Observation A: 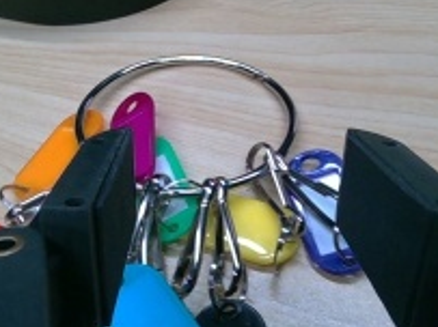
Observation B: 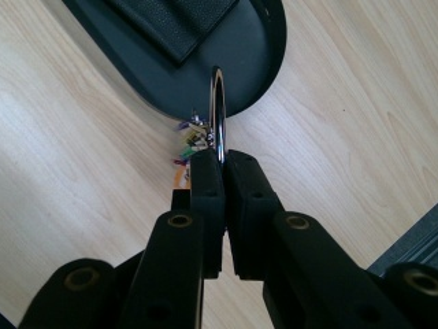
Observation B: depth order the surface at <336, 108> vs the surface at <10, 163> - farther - The surface at <336, 108>.
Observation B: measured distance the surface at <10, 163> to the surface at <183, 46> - 18.8 centimetres.
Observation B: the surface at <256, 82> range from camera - 29.3 centimetres.
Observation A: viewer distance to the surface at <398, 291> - 8.3 centimetres.
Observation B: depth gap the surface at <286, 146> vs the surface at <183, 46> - 5.2 centimetres.
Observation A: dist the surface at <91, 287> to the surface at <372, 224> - 5.3 centimetres.
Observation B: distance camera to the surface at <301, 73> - 30.9 centimetres.
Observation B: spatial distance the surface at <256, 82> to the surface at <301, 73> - 5.2 centimetres.
